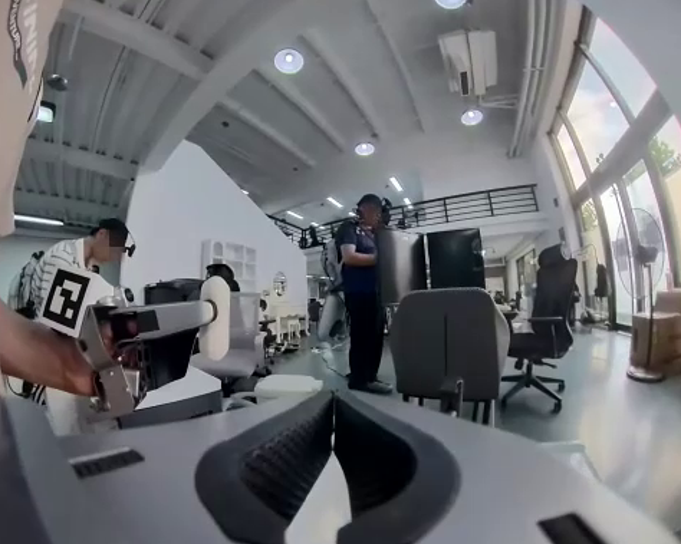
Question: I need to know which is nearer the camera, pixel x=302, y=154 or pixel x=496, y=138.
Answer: pixel x=496, y=138

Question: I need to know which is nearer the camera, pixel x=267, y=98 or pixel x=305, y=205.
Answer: pixel x=267, y=98

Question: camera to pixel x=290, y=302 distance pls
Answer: ~16.2 feet

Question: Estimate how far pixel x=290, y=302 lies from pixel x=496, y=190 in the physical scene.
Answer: ~19.5 feet

